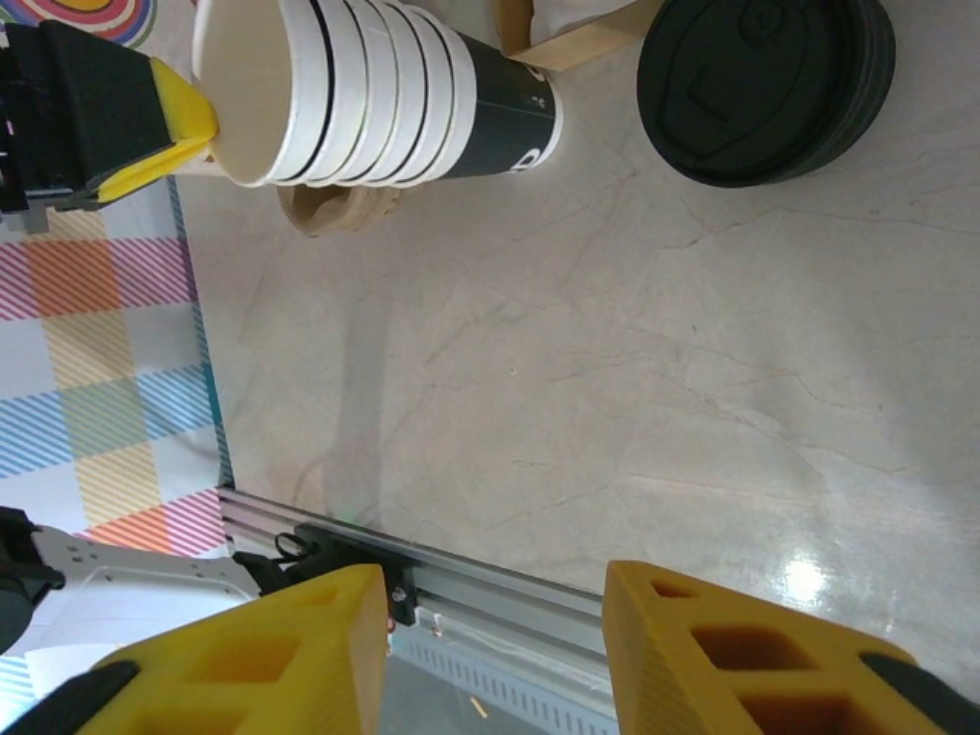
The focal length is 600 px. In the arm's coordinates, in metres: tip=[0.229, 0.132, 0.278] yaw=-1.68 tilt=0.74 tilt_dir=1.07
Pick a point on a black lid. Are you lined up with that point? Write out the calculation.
Black lid: at (743, 84)
Going straight down, the gripper lands at: (846, 355)
Gap right in the picture ≈ -0.031 m
Gap up in the picture ≈ 0.114 m
Picture right, in the arm's axes = (cos(yaw), sin(yaw)) = (cos(-1.68), sin(-1.68)) = (-0.109, -0.994)
Picture up, in the arm's axes = (-sin(yaw), cos(yaw)) = (0.994, -0.109)
Move = gap right · picture right + gap up · picture up = -0.031 · (-0.109, -0.994) + 0.114 · (0.994, -0.109) = (0.117, 0.018) m
Goal = tip + move = (0.229, 0.132) + (0.117, 0.018) = (0.346, 0.150) m
Length of the move = √(0.117² + 0.018²) = 0.118 m
Lined up (within 0.02 m)? 0.118 ≥ 0.02, so no
